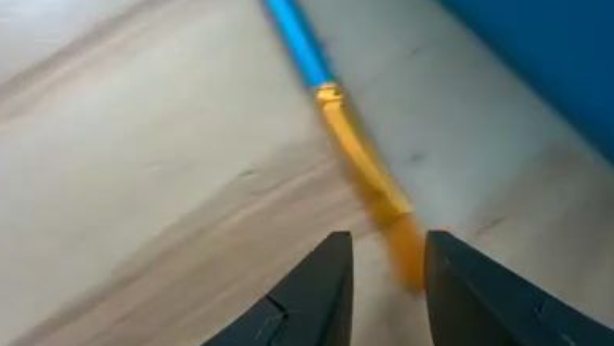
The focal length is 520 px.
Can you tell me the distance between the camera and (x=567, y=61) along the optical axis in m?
0.115

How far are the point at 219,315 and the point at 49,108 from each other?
67 millimetres

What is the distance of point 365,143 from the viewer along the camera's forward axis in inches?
5.10

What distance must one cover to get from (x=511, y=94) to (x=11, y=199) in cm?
12.8

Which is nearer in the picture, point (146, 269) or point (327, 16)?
point (146, 269)

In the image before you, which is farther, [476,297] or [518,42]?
[518,42]

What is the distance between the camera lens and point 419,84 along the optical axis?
136mm

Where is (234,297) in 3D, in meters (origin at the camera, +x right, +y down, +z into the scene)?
(-0.016, 0.028, 0.117)

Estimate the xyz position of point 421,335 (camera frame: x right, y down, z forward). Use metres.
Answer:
(0.026, 0.037, 0.115)

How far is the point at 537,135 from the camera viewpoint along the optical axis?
13.2cm

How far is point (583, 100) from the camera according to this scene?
4.74 inches

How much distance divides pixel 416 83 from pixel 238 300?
72 millimetres

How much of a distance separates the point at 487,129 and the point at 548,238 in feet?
0.104

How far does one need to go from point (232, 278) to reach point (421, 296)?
0.043 m

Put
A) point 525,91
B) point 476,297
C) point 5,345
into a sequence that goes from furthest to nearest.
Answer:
point 525,91 > point 5,345 > point 476,297

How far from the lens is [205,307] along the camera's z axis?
11.7 centimetres

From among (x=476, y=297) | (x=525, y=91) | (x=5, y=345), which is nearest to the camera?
(x=476, y=297)

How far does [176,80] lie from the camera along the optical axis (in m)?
0.135

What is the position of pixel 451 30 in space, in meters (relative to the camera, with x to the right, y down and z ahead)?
(0.041, -0.040, 0.142)

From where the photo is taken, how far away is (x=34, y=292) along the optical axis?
0.117m

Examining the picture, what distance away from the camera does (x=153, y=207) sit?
0.124 metres

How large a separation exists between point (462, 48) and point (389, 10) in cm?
2.3

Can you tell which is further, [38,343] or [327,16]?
[327,16]
